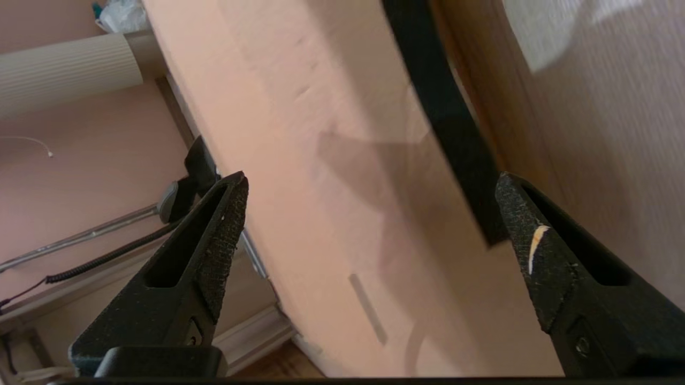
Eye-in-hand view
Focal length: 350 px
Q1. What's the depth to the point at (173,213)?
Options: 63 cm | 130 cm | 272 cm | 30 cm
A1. 130 cm

